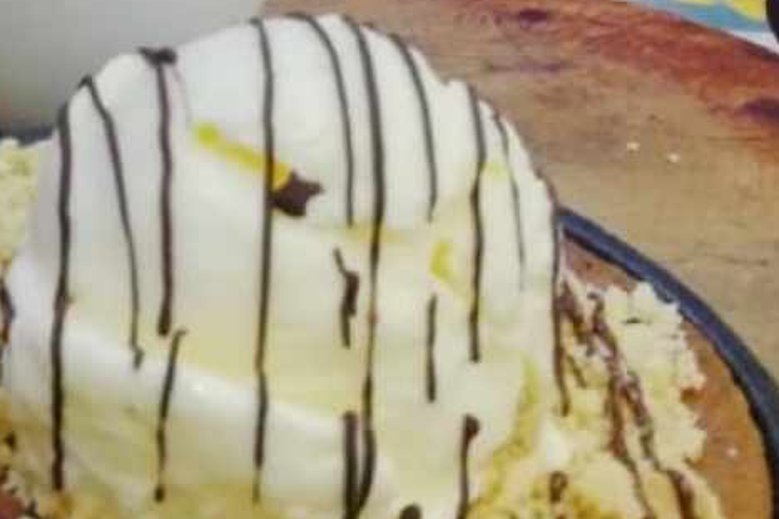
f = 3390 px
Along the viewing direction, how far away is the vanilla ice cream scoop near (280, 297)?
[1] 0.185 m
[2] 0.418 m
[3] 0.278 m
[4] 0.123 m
2

